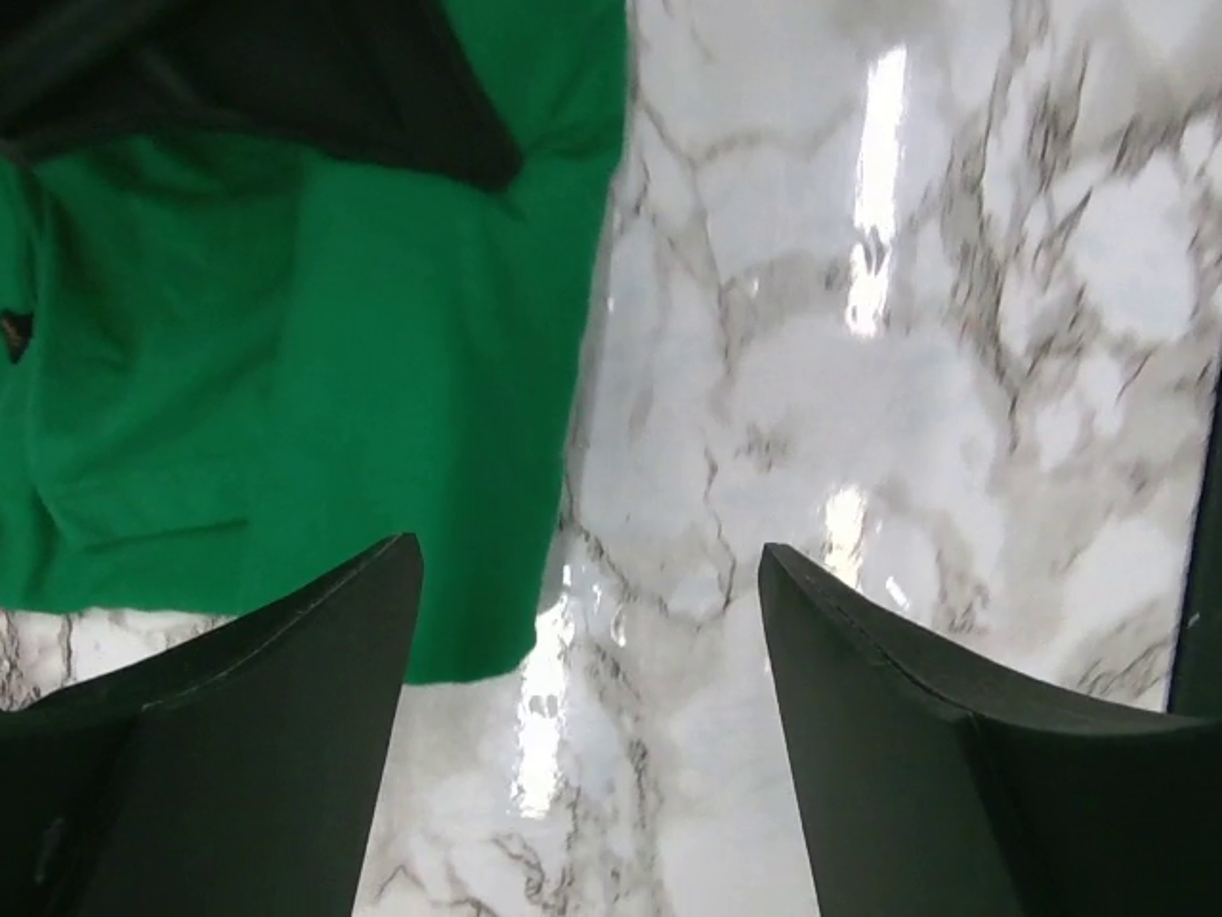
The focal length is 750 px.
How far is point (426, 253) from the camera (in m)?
0.197
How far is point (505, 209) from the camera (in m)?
0.210
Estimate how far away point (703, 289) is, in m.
0.243
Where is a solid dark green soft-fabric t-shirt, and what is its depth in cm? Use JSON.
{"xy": [298, 358], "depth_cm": 19.3}
